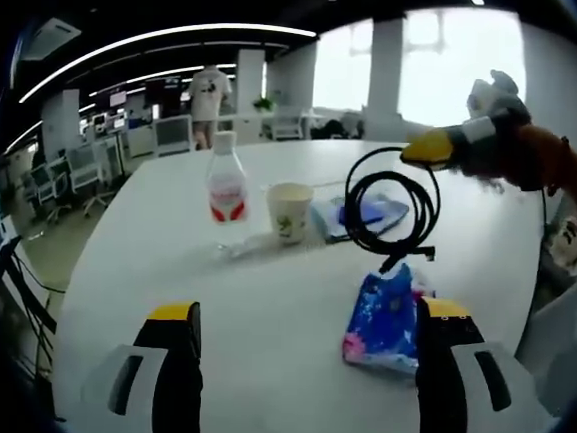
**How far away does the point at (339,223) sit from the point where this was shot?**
38.4 cm

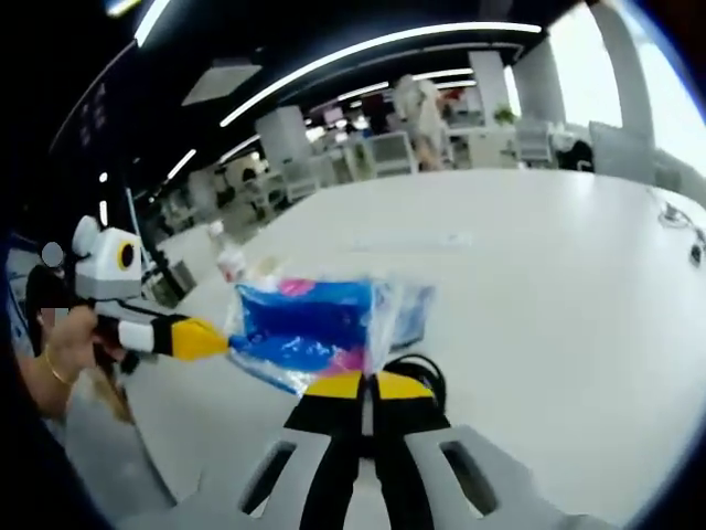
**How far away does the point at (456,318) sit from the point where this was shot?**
27.8 cm

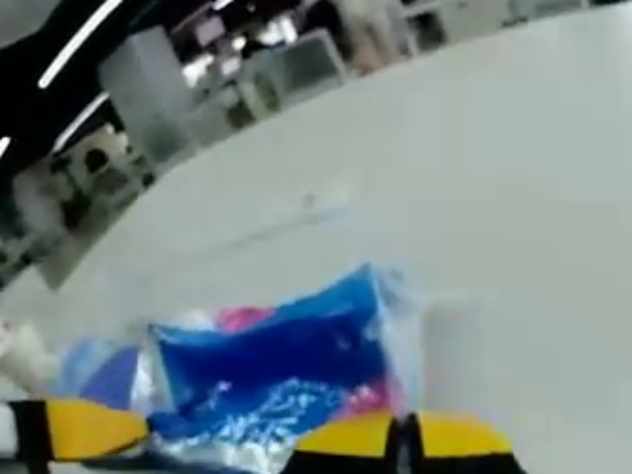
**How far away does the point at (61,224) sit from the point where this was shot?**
448.8 cm

